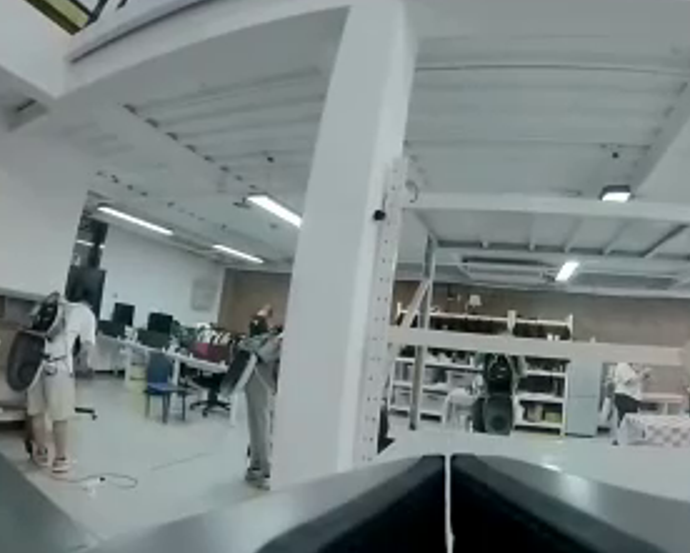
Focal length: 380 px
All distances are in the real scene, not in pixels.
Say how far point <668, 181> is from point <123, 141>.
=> 4.94 m
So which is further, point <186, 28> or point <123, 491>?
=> point <123, 491>
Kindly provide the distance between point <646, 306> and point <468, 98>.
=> 3.39 m
